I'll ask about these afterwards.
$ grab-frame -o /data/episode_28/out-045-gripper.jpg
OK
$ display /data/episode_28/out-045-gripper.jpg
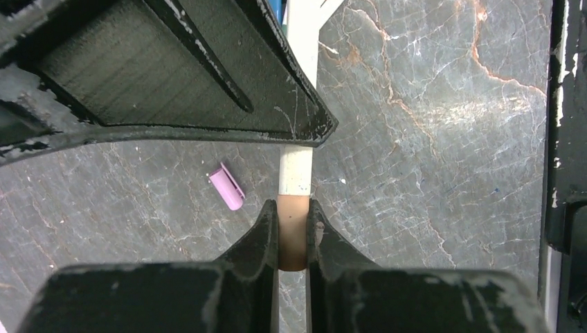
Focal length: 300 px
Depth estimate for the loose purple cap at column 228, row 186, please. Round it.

11 inches.

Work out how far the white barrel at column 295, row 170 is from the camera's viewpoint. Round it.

5 inches.

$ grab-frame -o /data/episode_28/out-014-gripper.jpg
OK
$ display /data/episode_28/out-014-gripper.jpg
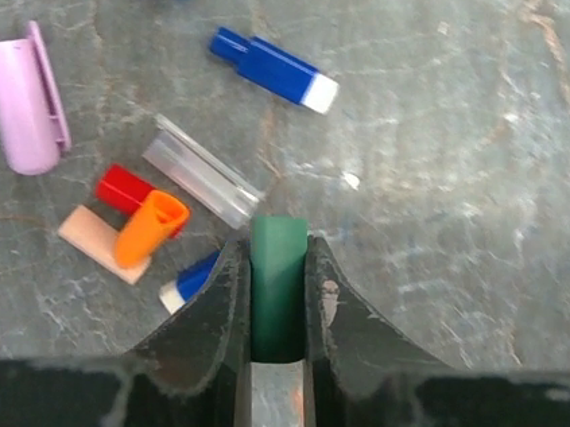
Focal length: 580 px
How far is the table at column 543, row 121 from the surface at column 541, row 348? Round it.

3 inches.

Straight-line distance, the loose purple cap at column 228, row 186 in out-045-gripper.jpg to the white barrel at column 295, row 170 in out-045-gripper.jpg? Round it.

7 inches.

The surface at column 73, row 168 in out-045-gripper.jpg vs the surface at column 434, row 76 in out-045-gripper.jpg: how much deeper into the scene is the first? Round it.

4 inches.

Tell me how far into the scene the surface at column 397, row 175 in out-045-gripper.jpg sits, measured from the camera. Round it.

10 inches.

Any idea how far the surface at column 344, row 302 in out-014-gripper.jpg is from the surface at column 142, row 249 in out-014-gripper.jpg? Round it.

4 inches.

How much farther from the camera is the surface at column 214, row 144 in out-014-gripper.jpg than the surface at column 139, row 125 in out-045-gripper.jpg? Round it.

5 inches.

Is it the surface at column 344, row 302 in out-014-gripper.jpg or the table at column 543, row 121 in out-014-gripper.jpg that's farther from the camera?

The table at column 543, row 121 in out-014-gripper.jpg.

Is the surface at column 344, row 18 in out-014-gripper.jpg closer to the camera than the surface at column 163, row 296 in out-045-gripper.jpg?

No.

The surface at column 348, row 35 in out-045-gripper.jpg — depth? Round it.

9 inches.

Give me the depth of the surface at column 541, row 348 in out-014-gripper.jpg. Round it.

9 inches.

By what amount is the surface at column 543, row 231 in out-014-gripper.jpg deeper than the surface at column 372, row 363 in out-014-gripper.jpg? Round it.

5 inches.

